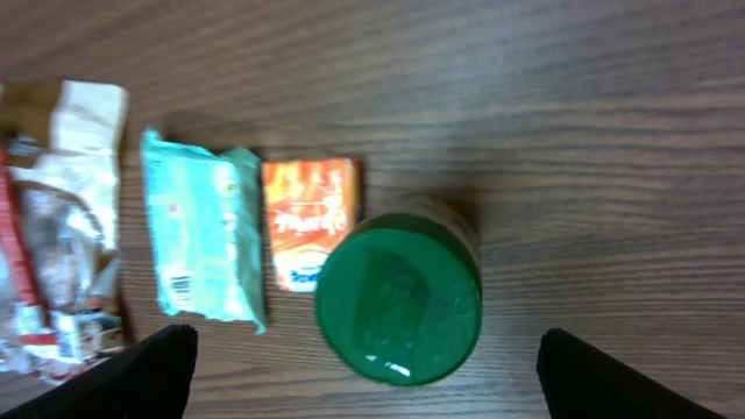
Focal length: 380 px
Q: Rejecting the object shown higher in the frame, which of the green-lidded jar or the teal packet seen at 203,186 would be chosen?
A: The green-lidded jar
Q: A gripper sweeps horizontally across the image from the left edge to the right edge. Which does it pass first, the teal packet seen at 203,186 or the green-lidded jar?
A: The teal packet
Q: If the green-lidded jar were packed so it is in the same image column as the teal packet seen at 203,186, would that mean pushing it right?
A: No
